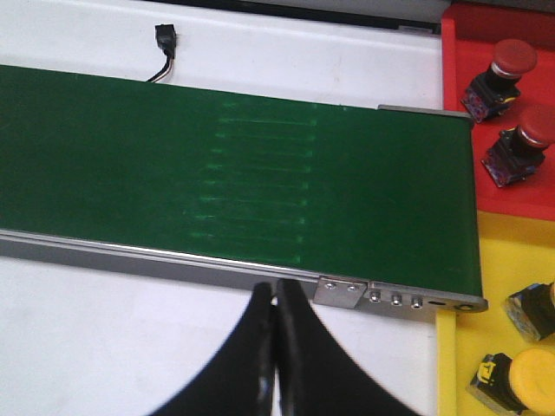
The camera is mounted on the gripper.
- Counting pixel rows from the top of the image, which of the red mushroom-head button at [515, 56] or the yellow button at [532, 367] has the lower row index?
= the red mushroom-head button
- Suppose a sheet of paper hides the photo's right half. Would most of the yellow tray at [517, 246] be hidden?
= yes
